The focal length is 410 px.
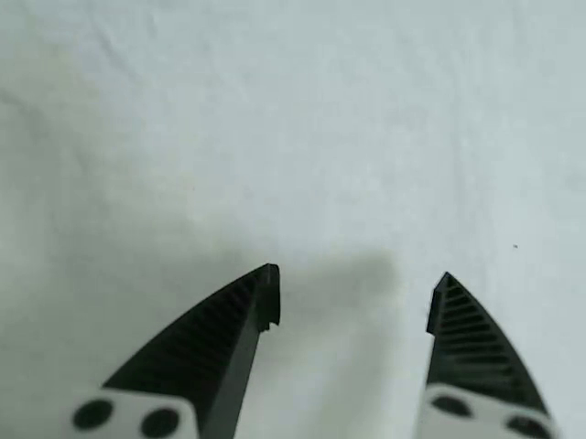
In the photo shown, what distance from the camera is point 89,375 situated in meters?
0.129

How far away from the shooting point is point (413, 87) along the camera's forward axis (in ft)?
0.468

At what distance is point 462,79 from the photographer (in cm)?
14.3

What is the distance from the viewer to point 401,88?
14.3 cm

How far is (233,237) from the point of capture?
0.445 ft

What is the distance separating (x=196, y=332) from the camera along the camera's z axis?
96mm

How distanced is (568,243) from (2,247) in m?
0.185

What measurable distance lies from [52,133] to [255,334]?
0.316 feet

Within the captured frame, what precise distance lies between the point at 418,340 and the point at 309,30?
111 mm

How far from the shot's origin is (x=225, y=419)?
0.086m

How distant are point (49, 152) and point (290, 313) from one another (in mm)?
96

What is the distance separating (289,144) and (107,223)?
65 mm

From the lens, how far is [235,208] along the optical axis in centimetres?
13.7

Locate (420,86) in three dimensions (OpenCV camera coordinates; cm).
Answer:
(4.1, -4.6, 14.3)

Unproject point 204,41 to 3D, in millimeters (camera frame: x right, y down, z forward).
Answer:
(-34, -62, 143)

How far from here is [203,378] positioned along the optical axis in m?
0.083

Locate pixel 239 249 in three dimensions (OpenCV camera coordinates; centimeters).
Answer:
(-2.1, 1.0, 13.5)

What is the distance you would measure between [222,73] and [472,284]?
10.9 cm
